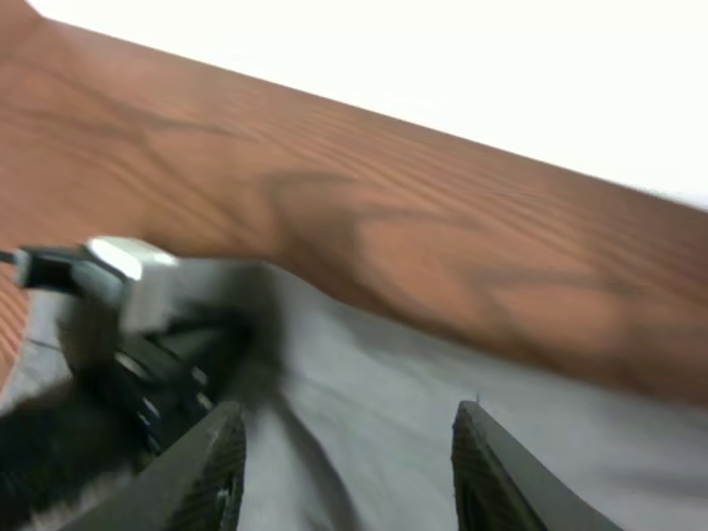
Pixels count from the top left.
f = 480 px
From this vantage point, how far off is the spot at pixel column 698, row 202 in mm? Approximately 301 mm.
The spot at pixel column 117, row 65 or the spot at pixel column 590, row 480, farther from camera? The spot at pixel column 117, row 65.
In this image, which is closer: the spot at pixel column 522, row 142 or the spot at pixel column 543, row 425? The spot at pixel column 543, row 425.
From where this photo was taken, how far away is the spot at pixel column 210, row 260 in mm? Approximately 401 mm.
